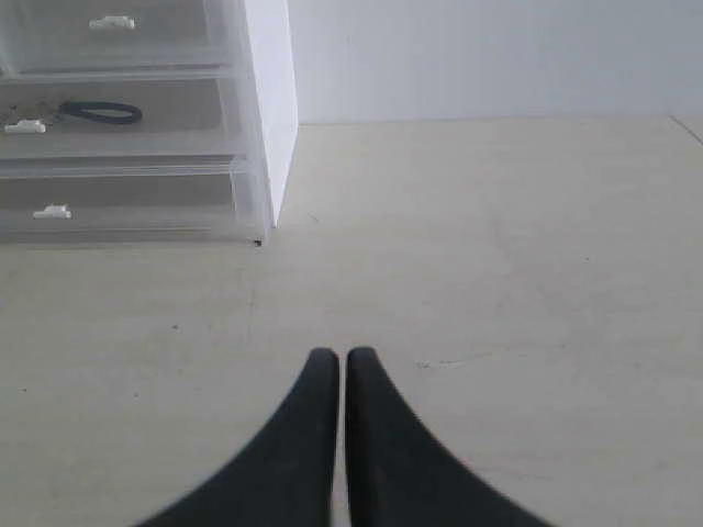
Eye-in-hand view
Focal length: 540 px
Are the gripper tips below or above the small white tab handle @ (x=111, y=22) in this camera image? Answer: below
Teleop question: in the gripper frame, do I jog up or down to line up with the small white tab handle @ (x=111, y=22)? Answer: up
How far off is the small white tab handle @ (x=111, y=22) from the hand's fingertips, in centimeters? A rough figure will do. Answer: about 35 cm
